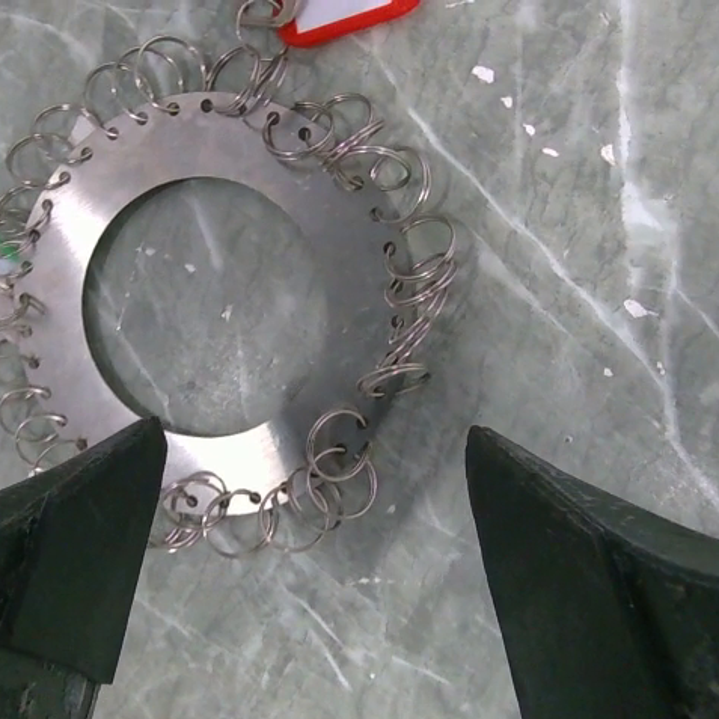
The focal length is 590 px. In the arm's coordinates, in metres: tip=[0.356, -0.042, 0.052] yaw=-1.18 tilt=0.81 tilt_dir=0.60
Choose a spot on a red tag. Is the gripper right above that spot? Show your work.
Red tag: at (323, 21)
Spot straight below the gripper: (355, 413)
Offset right in the picture ≈ -0.009 m
Offset up in the picture ≈ 0.123 m
Picture right, in the arm's axes = (cos(yaw), sin(yaw)) = (cos(-1.18), sin(-1.18)) = (0.381, -0.925)
Picture up, in the arm's axes = (-sin(yaw), cos(yaw)) = (0.925, 0.381)
Move = offset right × picture right + offset up × picture up = -0.009 × (0.381, -0.925) + 0.123 × (0.925, 0.381) = (0.110, 0.055) m
Target = tip + move = (0.356, -0.042) + (0.110, 0.055) = (0.466, 0.013) m
Distance to move = √(0.110² + 0.055²) = 0.123 m
Lined up (within 0.02 m)? 0.123 ≥ 0.02, so no
